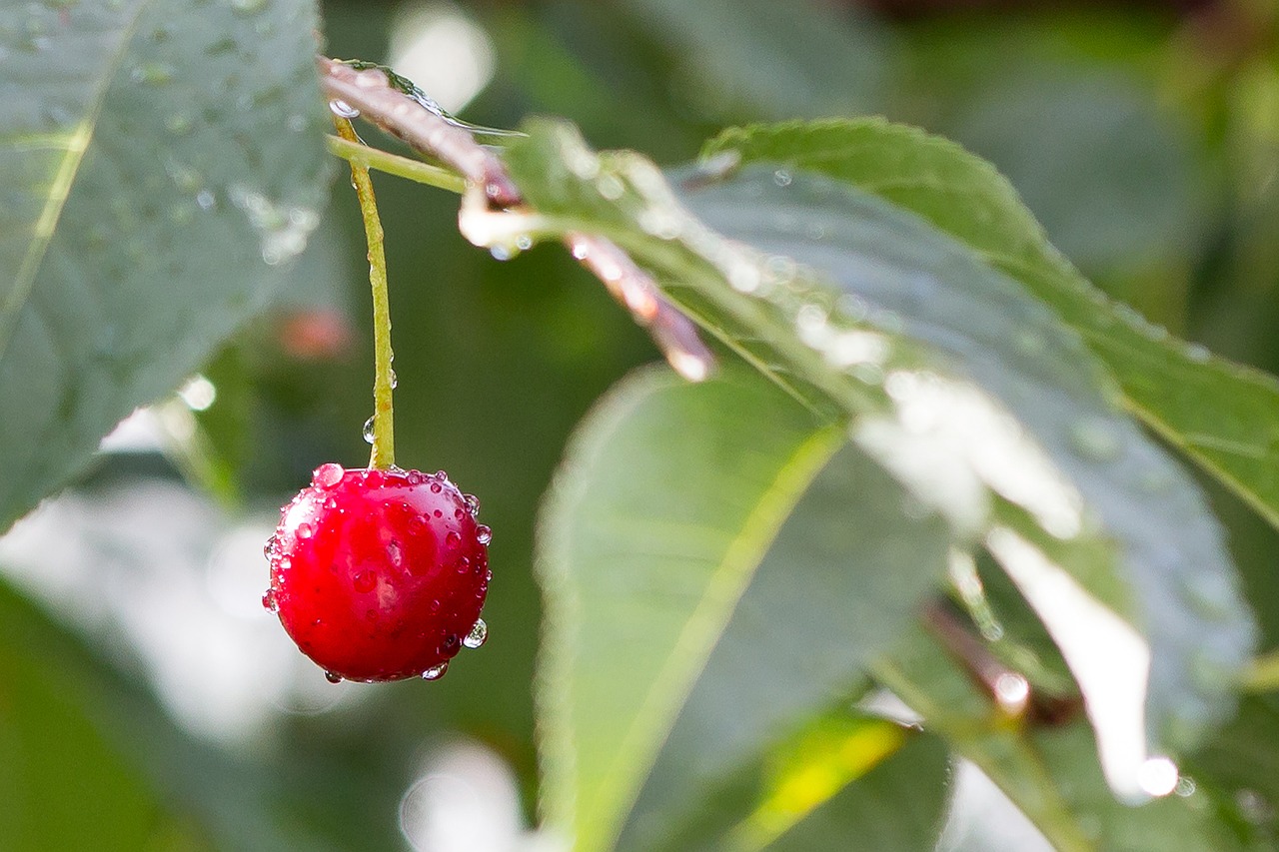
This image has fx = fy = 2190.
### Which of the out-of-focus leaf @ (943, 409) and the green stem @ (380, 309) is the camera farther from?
the green stem

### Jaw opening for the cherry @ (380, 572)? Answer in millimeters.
21 millimeters

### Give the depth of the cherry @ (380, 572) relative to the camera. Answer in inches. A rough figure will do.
8 inches

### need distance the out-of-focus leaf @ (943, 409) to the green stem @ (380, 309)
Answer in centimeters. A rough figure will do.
6 centimeters

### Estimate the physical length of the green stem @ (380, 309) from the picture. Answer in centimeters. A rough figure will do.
3 centimeters

